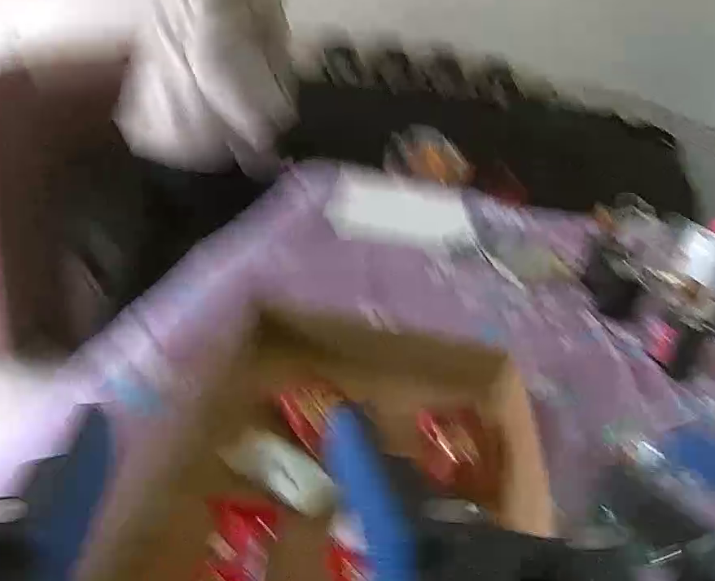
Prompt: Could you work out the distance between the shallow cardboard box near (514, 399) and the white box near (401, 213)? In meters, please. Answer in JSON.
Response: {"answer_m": 0.382}

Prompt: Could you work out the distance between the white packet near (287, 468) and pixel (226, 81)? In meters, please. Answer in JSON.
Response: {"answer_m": 0.804}

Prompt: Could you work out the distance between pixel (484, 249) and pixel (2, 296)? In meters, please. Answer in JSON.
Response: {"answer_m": 1.218}

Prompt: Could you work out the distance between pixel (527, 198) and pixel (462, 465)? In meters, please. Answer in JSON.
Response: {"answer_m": 1.358}

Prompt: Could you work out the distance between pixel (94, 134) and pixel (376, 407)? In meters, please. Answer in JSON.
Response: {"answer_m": 1.358}

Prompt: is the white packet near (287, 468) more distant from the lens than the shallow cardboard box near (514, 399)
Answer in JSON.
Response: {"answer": false}

